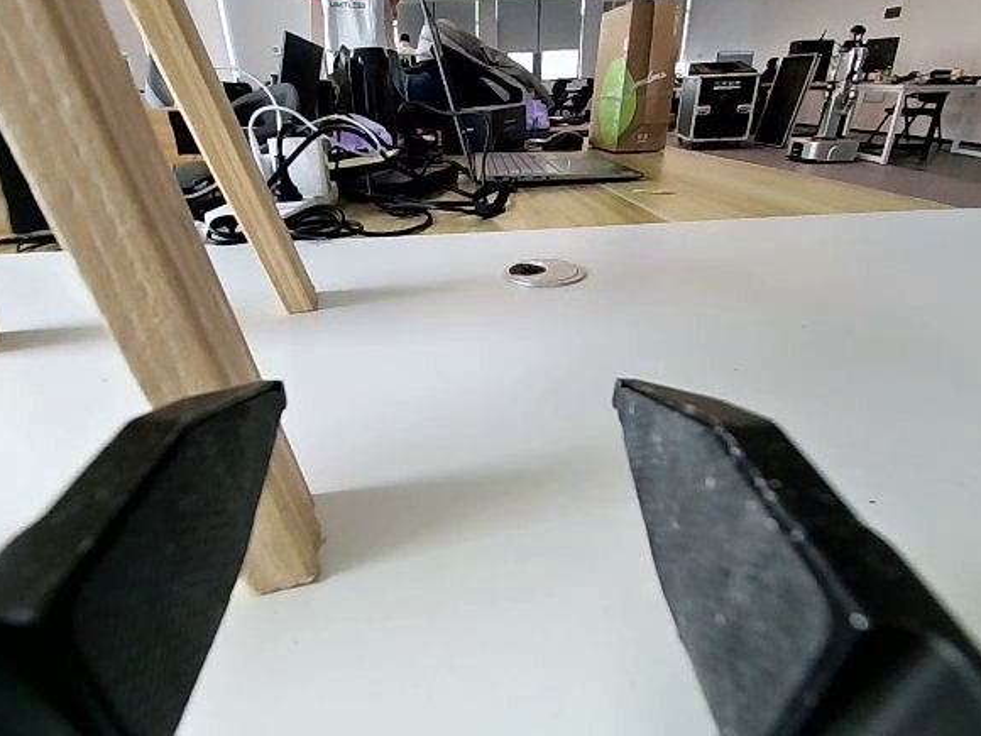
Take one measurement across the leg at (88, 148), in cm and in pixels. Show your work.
Real span ~ 2.6 cm
Edges: (28, 177), (147, 121)
Span in pixels = sqrt((147 - 28)**2 + (177 - 121)**2) = 132 px
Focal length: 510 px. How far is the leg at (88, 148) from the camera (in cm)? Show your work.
Distance from the camera = focal length * real span / span in pixels = 510 * 2.6 / 132 = 10.0 cm
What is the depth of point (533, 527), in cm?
16.2
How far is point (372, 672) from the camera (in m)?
0.124
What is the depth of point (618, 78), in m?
1.073
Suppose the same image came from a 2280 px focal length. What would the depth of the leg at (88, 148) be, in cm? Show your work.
Distance from the camera = focal length * real span / span in pixels = 2280 * 2.6 / 132 = 44.9 cm
